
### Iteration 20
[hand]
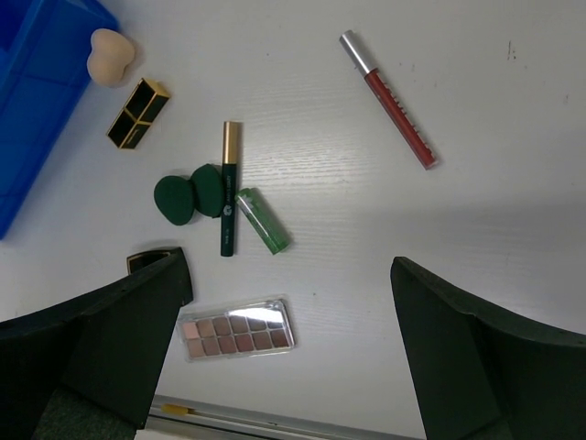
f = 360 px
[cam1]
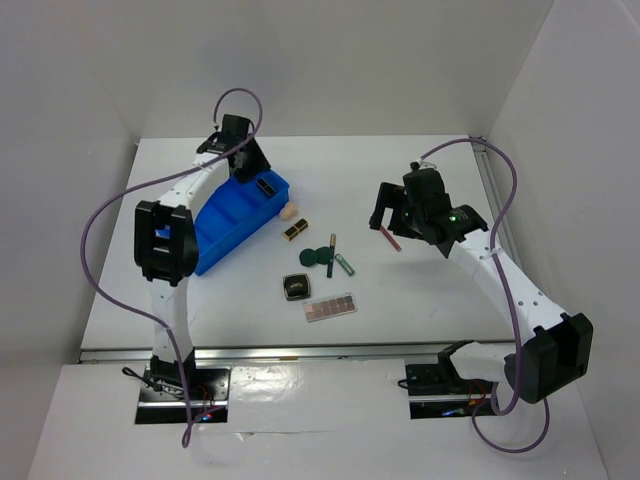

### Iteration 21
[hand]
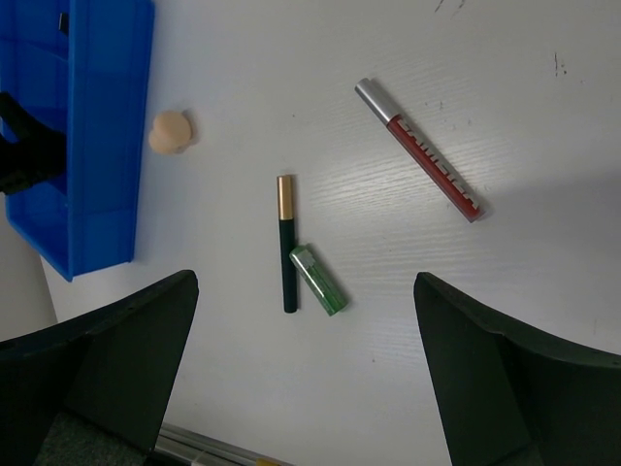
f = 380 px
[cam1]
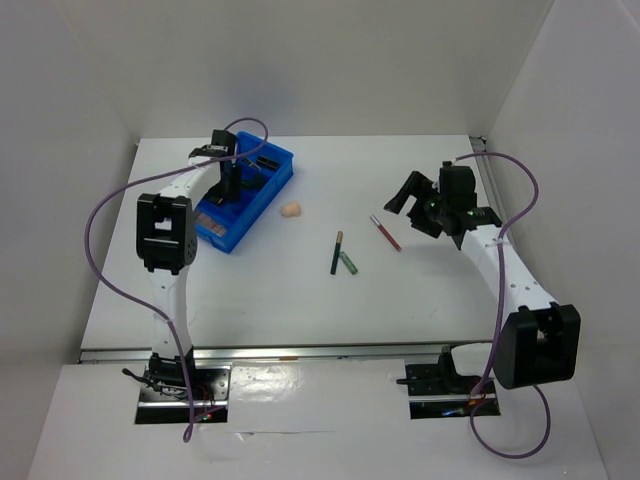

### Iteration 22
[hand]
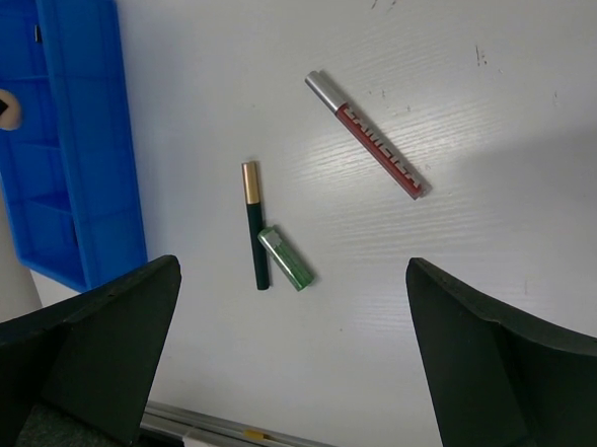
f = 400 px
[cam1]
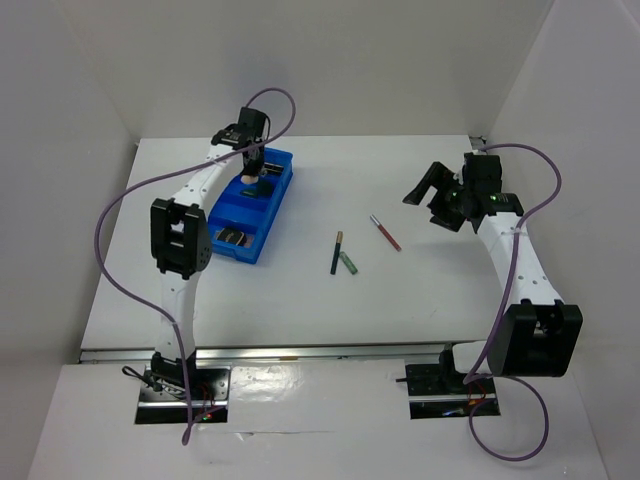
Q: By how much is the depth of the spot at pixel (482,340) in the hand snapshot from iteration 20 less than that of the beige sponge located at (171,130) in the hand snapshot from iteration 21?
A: 32.2 centimetres
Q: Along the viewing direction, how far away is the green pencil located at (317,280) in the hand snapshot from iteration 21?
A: ~33.5 centimetres
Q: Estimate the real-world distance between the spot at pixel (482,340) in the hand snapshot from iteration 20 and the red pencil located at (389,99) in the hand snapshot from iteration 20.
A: ~24.9 centimetres
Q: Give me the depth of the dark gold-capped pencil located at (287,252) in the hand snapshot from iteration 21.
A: ~35.4 centimetres
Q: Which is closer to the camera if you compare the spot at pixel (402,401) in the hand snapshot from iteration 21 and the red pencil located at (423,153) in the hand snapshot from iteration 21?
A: the red pencil located at (423,153) in the hand snapshot from iteration 21
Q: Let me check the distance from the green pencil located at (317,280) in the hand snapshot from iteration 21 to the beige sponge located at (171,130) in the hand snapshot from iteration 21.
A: ~22.2 centimetres
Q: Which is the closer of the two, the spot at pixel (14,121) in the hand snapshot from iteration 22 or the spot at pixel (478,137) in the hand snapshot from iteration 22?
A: the spot at pixel (478,137) in the hand snapshot from iteration 22
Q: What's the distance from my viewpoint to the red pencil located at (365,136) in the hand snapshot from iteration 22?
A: ~30.4 centimetres
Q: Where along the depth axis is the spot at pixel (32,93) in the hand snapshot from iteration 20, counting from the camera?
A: ~35.2 centimetres
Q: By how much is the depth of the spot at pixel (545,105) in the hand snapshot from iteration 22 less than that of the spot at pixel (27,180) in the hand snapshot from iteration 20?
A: 18.8 centimetres
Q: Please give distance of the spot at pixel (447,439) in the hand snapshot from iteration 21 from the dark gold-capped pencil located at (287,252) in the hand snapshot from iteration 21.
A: ~25.4 centimetres
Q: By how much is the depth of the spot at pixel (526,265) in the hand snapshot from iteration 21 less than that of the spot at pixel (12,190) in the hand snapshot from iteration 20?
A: 17.2 centimetres
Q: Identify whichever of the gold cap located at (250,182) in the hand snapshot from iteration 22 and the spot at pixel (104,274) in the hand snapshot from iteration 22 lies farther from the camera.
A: the spot at pixel (104,274) in the hand snapshot from iteration 22
